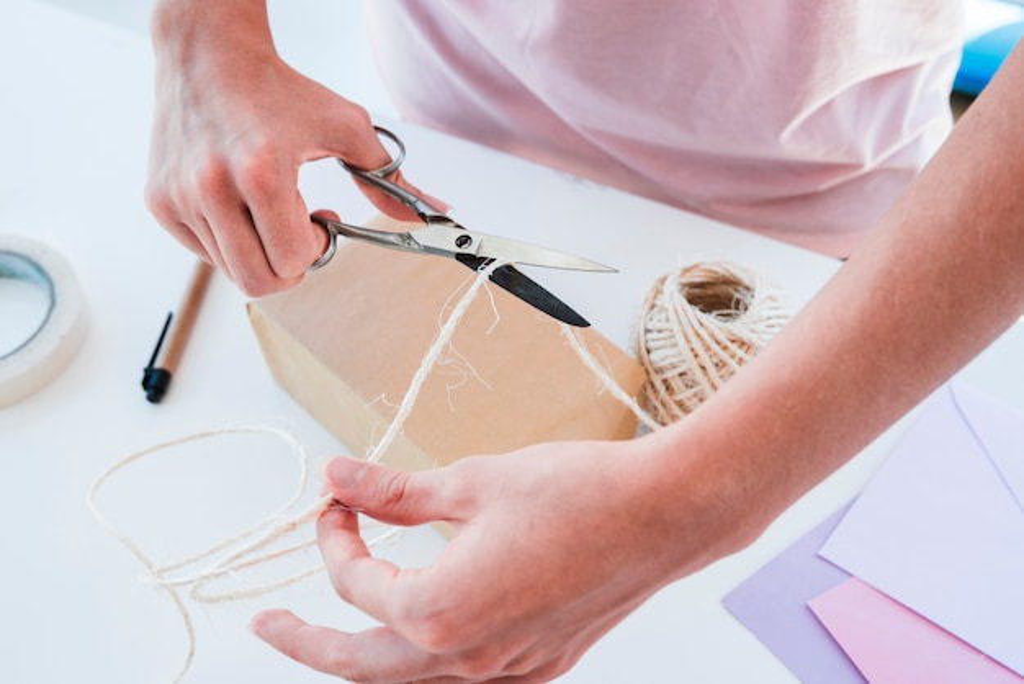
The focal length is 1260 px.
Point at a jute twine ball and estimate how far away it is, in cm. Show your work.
Position in the image: (702, 333)
Opposite edges: (642, 405), (754, 272)
Apparent size = √((754 − 642)² + (405 − 272)²) = 174 px
Real size ≈ 7.4 cm
Distance from the camera = focal length × real size ÷ apparent size = 1260 × 7.4 ÷ 174 = 53.6 cm
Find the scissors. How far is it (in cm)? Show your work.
Position in the image: (458, 241)
Opposite edges: (341, 162), (586, 323)
Apparent size = √((586 − 341)² + (323 − 162)²) = 293 px
Real size ≈ 12.1 cm
Distance from the camera = focal length × real size ÷ apparent size = 1260 × 12.1 ÷ 293 = 52.0 cm
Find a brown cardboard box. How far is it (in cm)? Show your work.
Position in the image: (390, 341)
Opposite edges: (249, 315), (635, 419)
Apparent size = √((635 − 249)² + (419 − 315)²) = 400 px
Real size ≈ 17.0 cm
Distance from the camera = focal length × real size ÷ apparent size = 1260 × 17.0 ÷ 400 = 53.5 cm
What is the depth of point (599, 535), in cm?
40.5
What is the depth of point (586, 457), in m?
0.418
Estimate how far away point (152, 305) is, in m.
0.619
